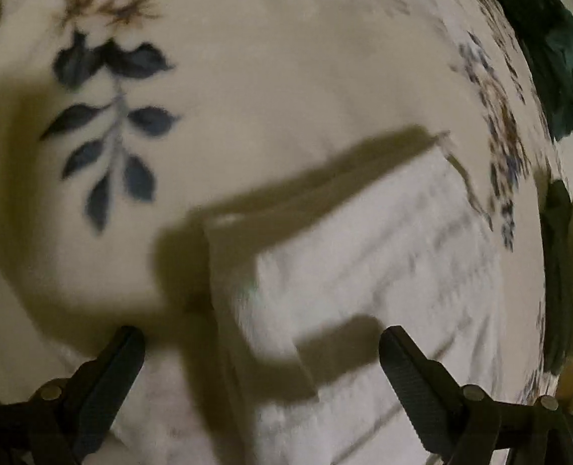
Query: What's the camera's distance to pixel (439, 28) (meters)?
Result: I'd estimate 0.215 m.
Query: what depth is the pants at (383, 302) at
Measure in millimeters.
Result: It's 136 mm away.
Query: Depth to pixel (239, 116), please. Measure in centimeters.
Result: Pixel (239, 116) sits about 11.9 cm away.
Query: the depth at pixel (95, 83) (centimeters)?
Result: About 9.5 cm.
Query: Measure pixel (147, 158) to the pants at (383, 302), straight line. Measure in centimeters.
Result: About 11.8 cm.
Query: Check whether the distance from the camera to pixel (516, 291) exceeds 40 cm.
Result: No.
